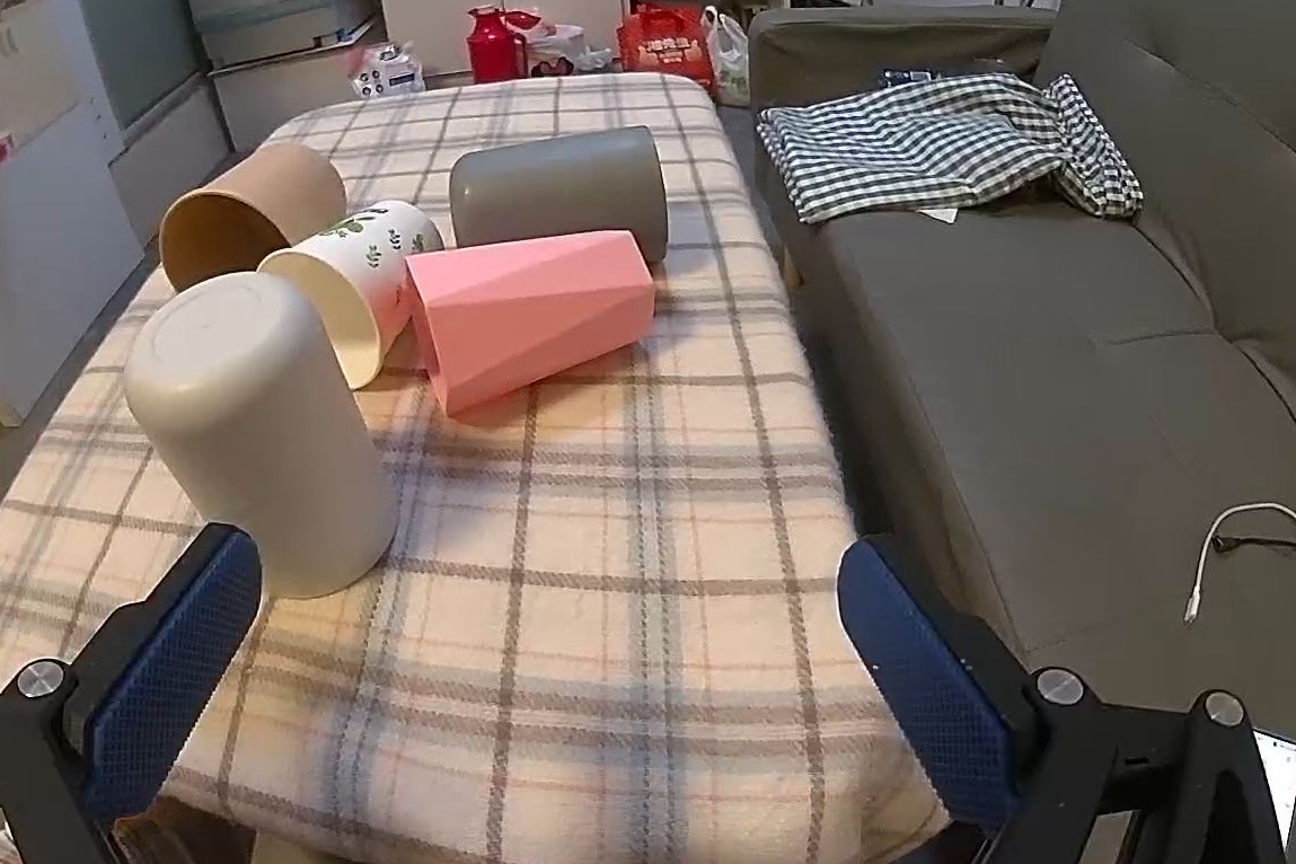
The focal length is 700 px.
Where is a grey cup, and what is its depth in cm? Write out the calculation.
Location: (574, 183)
Opposite edges: (453, 220), (665, 192)
Apparent size = √((665 − 453)² + (220 − 192)²) = 214 px
True size ≈ 10.2 cm
Depth = focal length × true size / apparent size = 700 × 10.2 / 214 = 33.4 cm
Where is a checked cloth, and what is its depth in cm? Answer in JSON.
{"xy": [593, 687], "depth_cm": 19.5}
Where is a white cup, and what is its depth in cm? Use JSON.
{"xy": [236, 391], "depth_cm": 17.8}
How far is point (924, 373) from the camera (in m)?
0.555
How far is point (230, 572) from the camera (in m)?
0.096
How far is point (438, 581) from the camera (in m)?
0.231
